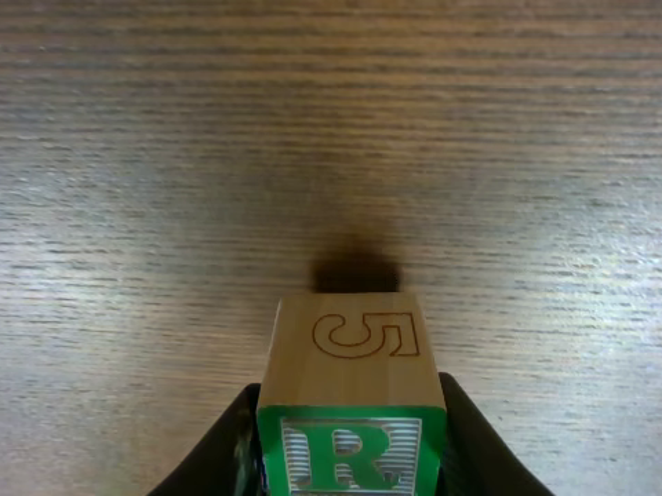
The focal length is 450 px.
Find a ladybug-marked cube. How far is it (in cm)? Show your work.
Location: (352, 404)
Endpoints: (261, 394), (442, 394)
Span in the image = 442 - 261 = 181 px
Physical span ≈ 2.9 cm
Distance = focal length * physical span / span in the image = 450 * 2.9 / 181 = 7.2 cm
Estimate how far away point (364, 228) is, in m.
0.095
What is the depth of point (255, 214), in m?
0.095
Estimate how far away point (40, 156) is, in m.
0.091
